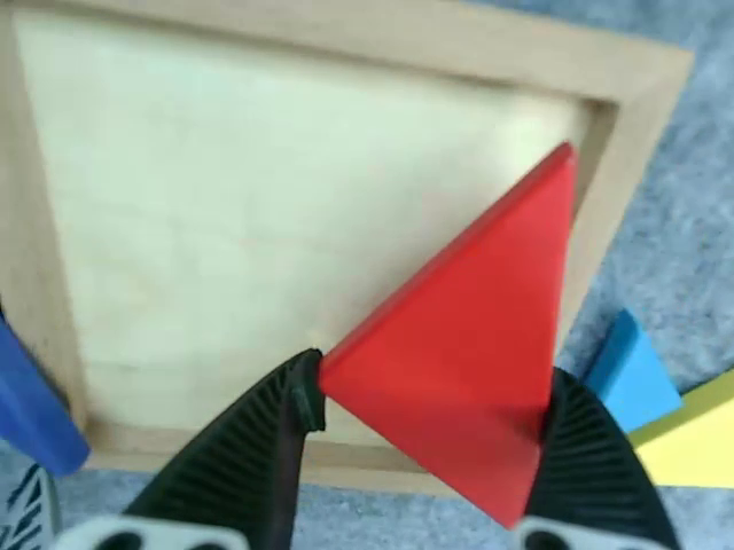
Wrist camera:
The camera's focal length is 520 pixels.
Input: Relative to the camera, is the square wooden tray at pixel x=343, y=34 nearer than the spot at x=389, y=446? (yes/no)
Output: Yes.
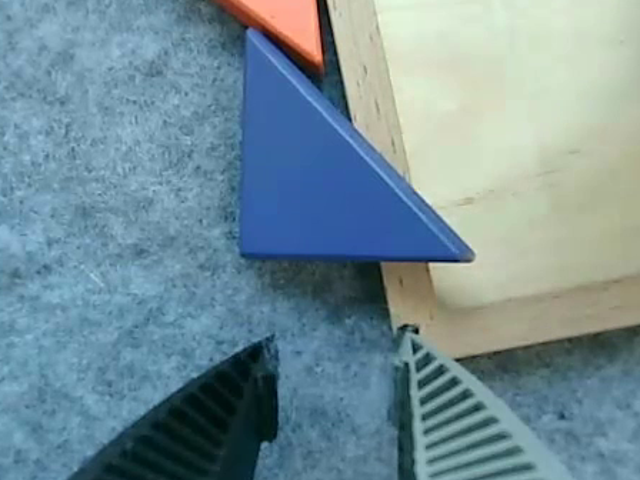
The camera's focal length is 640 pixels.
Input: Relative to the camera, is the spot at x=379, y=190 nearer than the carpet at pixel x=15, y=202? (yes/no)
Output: Yes.
